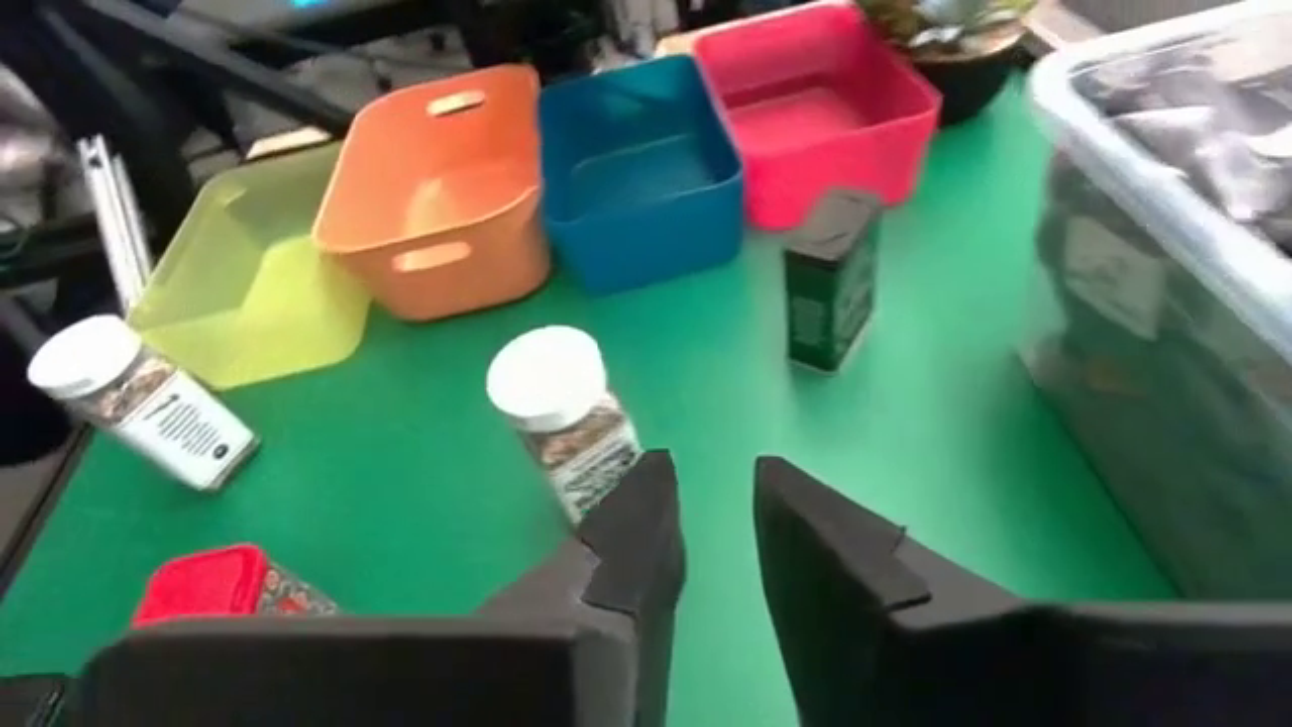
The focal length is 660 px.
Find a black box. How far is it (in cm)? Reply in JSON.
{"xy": [832, 273], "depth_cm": 31.0}
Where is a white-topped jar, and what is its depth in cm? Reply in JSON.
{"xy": [556, 412], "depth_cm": 24.9}
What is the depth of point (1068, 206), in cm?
26.7
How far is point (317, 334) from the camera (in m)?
0.422
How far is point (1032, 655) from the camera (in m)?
0.039
